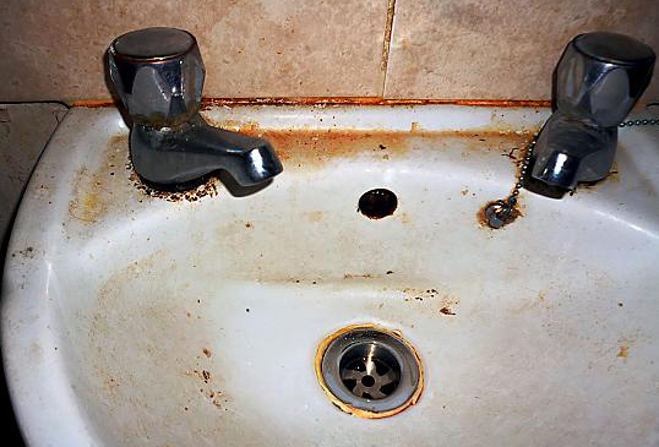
Measured across, the drain strainer at [369, 371] comes to 78 mm.
Width-wise, the tap handle at [157, 75] comes in at 56 mm.
The width across the tap spout at [200, 154] works out to 38 mm.
At its longest, the tap spout at [200, 154] measures roughly 96 mm.
End to end, the faucet at [176, 115] spans about 121 mm.
